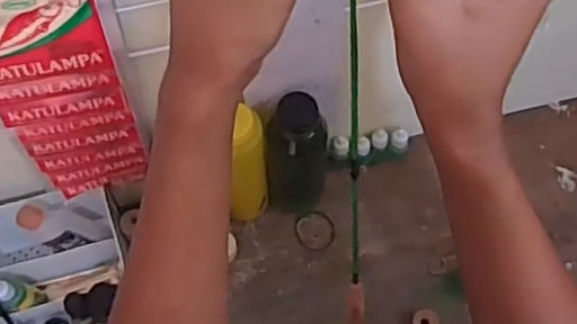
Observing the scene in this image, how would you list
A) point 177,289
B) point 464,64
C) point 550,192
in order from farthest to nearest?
point 550,192 → point 177,289 → point 464,64

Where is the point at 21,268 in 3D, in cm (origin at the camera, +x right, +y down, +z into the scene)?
(-28.7, 11.5, 75.6)

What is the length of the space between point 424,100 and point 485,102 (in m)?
0.03

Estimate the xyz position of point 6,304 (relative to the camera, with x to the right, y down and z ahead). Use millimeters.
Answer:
(-283, 143, 705)

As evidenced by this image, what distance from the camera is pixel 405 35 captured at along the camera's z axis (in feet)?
1.01

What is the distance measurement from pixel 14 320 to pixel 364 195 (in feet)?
1.34

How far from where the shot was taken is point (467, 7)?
298 millimetres

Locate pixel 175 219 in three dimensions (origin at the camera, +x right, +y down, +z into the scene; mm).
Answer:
(-56, 29, 347)

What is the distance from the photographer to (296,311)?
0.76 metres

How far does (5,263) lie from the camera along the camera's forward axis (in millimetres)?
774

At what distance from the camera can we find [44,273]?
0.77 m

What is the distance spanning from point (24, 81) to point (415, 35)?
0.34 m

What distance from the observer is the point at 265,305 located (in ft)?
2.52

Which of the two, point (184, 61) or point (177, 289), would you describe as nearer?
point (184, 61)

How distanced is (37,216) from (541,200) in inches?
22.20

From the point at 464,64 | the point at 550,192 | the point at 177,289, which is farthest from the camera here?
the point at 550,192

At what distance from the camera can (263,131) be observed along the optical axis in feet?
2.29

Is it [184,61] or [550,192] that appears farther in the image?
[550,192]

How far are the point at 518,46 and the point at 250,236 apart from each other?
0.54 m

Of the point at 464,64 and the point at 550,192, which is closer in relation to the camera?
the point at 464,64

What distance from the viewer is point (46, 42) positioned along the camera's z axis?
501 millimetres

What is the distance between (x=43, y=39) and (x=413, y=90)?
295 mm

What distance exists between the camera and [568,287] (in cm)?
37.5
